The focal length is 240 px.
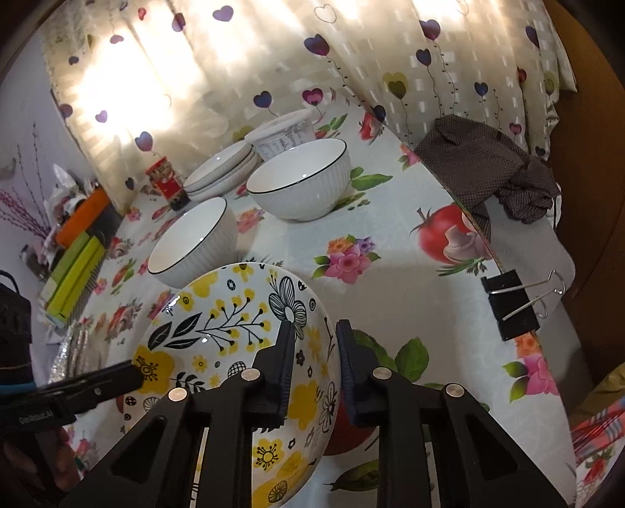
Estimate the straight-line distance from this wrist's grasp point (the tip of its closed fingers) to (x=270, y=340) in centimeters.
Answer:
5.5

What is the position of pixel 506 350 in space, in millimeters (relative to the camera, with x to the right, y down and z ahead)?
(120, 53, 105)

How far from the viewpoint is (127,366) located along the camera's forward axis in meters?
0.120

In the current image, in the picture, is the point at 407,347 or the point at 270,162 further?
the point at 270,162

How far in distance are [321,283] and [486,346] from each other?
0.136 metres

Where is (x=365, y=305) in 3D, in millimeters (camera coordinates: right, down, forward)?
(39, 29, 171)

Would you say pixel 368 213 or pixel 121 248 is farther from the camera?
pixel 121 248

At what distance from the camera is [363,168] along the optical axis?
0.304 meters

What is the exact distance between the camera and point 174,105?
451 millimetres

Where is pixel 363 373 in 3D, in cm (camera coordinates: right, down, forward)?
(1.9, 3.9, 7.9)

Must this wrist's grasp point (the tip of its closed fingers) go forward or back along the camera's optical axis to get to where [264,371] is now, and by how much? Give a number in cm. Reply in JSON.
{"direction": "back", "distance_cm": 4.7}

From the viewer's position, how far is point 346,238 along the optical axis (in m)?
0.225

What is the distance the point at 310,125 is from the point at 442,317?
1.071 ft

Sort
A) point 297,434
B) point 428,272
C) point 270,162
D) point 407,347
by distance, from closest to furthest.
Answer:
1. point 297,434
2. point 407,347
3. point 428,272
4. point 270,162

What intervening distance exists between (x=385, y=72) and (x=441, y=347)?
1.954ft

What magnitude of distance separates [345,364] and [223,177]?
1.382 feet

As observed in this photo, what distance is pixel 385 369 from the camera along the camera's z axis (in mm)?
79

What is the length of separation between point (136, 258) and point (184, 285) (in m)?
0.364

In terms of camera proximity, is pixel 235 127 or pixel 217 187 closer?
pixel 217 187

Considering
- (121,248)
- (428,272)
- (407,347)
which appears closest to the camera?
(407,347)

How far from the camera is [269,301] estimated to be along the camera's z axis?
167 mm

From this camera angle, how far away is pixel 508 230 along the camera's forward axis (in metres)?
0.376

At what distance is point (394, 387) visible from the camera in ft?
0.228

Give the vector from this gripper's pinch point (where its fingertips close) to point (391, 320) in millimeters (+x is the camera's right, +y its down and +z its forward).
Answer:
(53, 1, 26)

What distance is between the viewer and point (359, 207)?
249 millimetres

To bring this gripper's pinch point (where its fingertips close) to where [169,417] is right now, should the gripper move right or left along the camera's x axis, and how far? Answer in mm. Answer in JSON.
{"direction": "left", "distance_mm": 44}

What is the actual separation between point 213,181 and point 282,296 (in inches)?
13.84
